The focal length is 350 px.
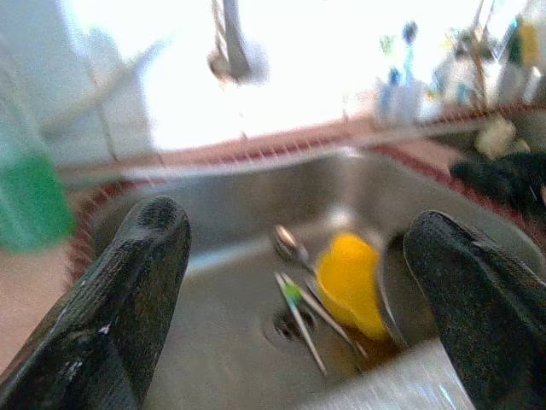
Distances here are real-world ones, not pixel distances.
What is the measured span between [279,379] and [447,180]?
306 millimetres

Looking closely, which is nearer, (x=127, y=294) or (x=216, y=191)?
(x=127, y=294)

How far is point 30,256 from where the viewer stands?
29.1cm

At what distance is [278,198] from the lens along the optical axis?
19.93 inches

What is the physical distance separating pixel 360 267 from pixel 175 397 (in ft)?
0.794

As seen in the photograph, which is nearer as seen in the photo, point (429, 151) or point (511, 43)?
point (429, 151)

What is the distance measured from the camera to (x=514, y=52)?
2.079ft

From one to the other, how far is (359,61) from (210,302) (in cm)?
45.0

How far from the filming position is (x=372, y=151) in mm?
508

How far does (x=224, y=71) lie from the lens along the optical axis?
1.429ft

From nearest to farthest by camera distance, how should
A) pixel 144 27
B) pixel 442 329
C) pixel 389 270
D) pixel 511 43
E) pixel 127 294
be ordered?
1. pixel 127 294
2. pixel 442 329
3. pixel 389 270
4. pixel 144 27
5. pixel 511 43

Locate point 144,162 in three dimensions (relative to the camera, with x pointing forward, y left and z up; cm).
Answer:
(45.4, 17.4, 5.5)

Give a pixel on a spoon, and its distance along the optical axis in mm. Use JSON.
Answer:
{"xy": [291, 244], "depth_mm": 517}

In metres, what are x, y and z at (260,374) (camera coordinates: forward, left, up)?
(0.375, 0.017, -0.186)

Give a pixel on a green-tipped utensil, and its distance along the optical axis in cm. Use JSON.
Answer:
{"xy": [294, 298], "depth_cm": 45.3}

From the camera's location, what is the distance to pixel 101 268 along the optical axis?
0.066 metres

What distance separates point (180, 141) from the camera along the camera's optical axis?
1.620 ft

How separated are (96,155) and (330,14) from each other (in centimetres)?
39.4

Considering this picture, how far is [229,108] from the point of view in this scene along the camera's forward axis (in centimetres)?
50.6
